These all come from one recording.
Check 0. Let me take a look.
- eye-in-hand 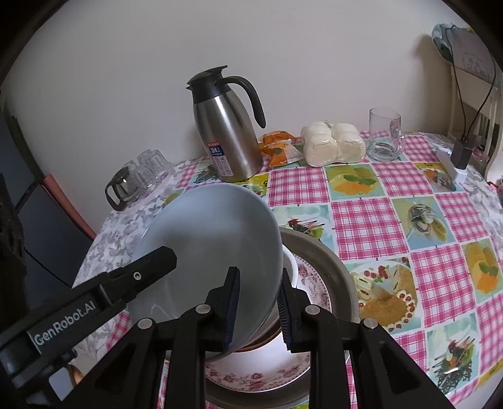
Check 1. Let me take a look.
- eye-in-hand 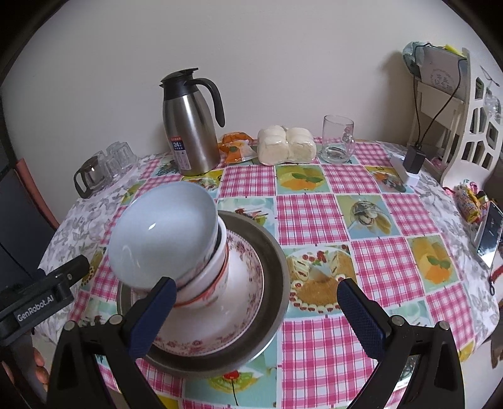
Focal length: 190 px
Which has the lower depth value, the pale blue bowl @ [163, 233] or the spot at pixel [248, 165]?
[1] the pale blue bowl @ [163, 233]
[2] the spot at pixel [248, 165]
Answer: [1] the pale blue bowl @ [163, 233]
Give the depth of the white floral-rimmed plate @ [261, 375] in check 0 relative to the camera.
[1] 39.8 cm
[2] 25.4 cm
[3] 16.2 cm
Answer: [3] 16.2 cm
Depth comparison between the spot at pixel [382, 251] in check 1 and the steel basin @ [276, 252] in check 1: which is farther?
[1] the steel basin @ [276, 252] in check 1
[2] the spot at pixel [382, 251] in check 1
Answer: [2] the spot at pixel [382, 251] in check 1
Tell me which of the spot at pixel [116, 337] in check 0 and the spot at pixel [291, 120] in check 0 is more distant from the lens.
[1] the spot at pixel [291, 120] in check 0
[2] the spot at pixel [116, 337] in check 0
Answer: [1] the spot at pixel [291, 120] in check 0
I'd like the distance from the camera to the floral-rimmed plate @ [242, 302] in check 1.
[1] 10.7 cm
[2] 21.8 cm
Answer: [2] 21.8 cm
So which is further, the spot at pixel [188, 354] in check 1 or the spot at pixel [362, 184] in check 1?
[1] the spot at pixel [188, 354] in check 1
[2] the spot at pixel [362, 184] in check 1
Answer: [2] the spot at pixel [362, 184] in check 1
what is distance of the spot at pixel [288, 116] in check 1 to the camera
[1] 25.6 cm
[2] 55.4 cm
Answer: [2] 55.4 cm
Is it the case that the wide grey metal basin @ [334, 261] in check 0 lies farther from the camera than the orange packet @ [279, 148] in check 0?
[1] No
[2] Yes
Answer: [1] No
